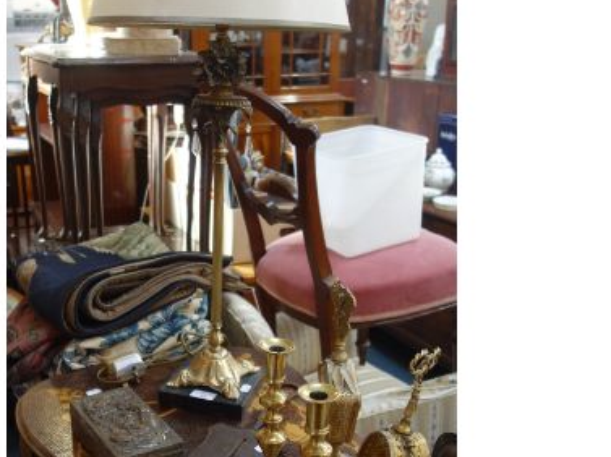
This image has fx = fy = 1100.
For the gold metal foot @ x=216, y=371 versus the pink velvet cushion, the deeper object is the pink velvet cushion.
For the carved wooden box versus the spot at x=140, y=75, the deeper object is the spot at x=140, y=75.
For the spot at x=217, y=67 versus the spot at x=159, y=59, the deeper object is the spot at x=159, y=59.
